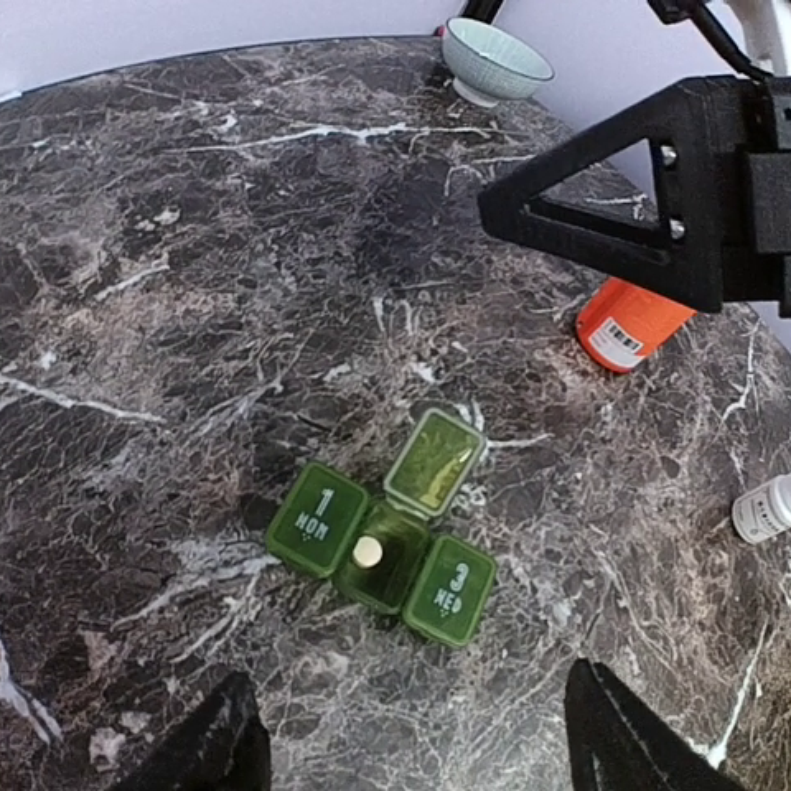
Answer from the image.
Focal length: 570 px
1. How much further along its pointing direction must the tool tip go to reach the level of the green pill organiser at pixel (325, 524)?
10.3 cm
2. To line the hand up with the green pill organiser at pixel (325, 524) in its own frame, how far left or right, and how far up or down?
Left: 3.2 cm, then down: 3.8 cm
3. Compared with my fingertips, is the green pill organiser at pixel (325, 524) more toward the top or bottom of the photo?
Top
